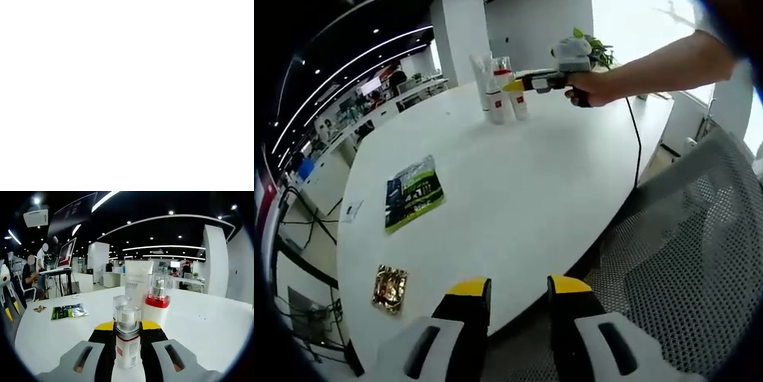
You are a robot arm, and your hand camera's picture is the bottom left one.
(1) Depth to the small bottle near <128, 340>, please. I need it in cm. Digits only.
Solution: 8.4
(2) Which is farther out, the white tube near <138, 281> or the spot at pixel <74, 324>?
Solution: spot at pixel <74, 324>
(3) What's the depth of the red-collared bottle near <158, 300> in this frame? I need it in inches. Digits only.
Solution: 4.5
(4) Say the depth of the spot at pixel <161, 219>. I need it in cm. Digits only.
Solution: 209.8
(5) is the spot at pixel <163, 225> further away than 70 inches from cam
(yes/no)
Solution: yes
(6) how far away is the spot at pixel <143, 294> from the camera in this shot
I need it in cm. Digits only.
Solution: 13.7
